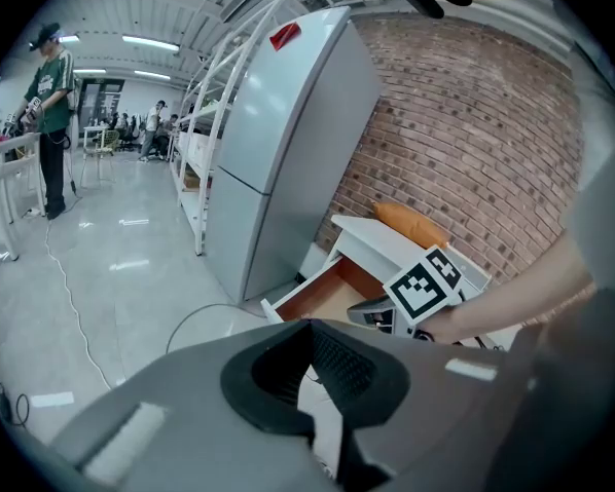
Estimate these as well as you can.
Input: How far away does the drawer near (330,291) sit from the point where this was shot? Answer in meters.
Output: 0.499
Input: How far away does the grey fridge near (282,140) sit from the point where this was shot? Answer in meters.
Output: 0.456
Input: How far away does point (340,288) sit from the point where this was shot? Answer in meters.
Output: 0.512
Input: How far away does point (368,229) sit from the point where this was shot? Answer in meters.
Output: 0.449
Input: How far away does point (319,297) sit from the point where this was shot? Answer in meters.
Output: 0.479
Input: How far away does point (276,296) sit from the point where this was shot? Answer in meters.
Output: 1.039
